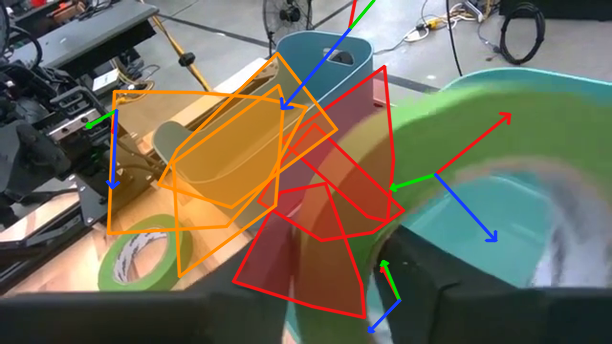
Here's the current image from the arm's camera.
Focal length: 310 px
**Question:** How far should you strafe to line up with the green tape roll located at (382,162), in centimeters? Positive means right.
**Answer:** 1.0

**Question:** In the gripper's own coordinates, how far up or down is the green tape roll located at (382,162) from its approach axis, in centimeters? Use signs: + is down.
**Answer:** -3.0

